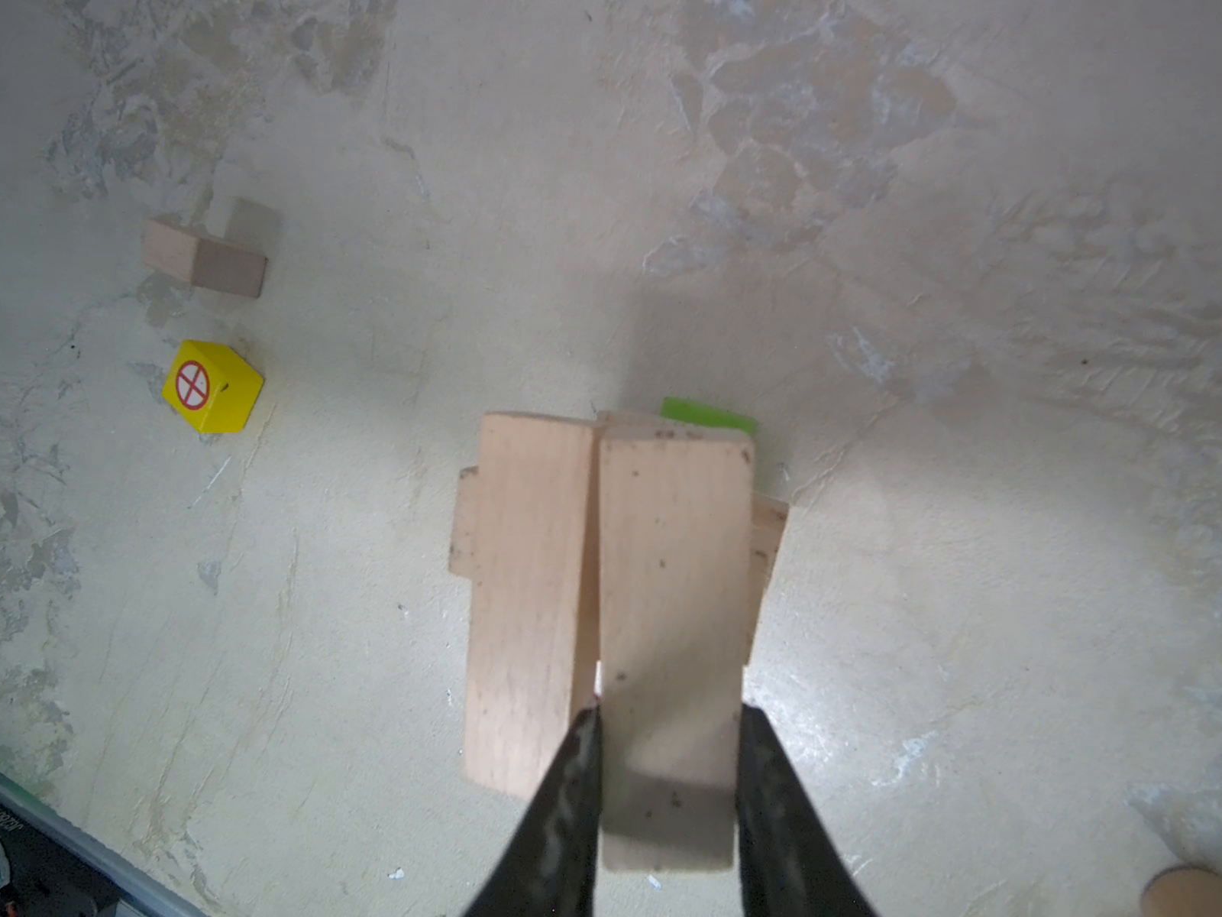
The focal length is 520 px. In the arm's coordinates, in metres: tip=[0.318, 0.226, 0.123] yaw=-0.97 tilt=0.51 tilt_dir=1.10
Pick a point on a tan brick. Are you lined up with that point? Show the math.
Tan brick: pixel (671, 635)
Where the gripper would land: (664, 747)
Offset right in the picture ≈ 0.004 m
Offset up in the picture ≈ 0.022 m
Picture right, in the arm's axes = (cos(yaw), sin(yaw)) = (cos(-0.97), sin(-0.97)) = (0.565, -0.825)
Picture up, in the arm's axes = (-sin(yaw), cos(yaw)) = (0.825, 0.565)
Move = offset right · picture right + offset up · picture up = 0.004 · (0.565, -0.825) + 0.022 · (0.825, 0.565) = (0.020, 0.009) m
Target = tip + move = (0.318, 0.226) + (0.020, 0.009) = (0.338, 0.235) m
Distance to move = √(0.020² + 0.009²) = 0.022 m
Lined up (within 0.02 m)? 0.022 ≥ 0.02, so no
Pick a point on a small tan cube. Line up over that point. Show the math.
Small tan cube: pixel (207, 258)
Where the gripper would land: (664, 747)
Offset right in the picture ≈ -0.222 m
Offset up in the picture ≈ 0.125 m
Picture right, in the arm's axes = (cos(yaw), sin(yaw)) = (cos(-0.97), sin(-0.97)) = (0.565, -0.825)
Picture up, in the arm's axes = (-sin(yaw), cos(yaw)) = (0.825, 0.565)
Move = offset right · picture right + offset up · picture up = -0.222 · (0.565, -0.825) + 0.125 · (0.825, 0.565) = (-0.022, 0.254) m
Target = tip + move = (0.318, 0.226) + (-0.022, 0.254) = (0.296, 0.480) m
Distance to move = √((-0.022)² + 0.254²) = 0.255 m
Lined up before moving (within 0.02 m)? 0.255 ≥ 0.02, so no
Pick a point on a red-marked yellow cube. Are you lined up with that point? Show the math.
Red-marked yellow cube: pixel (213, 387)
Where the gripper would land: (664, 747)
Offset right in the picture ≈ -0.230 m
Offset up in the picture ≈ 0.074 m
Picture right, in the arm's axes = (cos(yaw), sin(yaw)) = (cos(-0.97), sin(-0.97)) = (0.565, -0.825)
Picture up, in the arm's axes = (-sin(yaw), cos(yaw)) = (0.825, 0.565)
Move = offset right · picture right + offset up · picture up = -0.230 · (0.565, -0.825) + 0.074 · (0.825, 0.565) = (-0.069, 0.232) m
Target = tip + move = (0.318, 0.226) + (-0.069, 0.232) = (0.249, 0.458) m
Distance to move = √((-0.069)² + 0.232²) = 0.242 m
Lined up (within 0.02 m)? 0.242 ≥ 0.02, so no
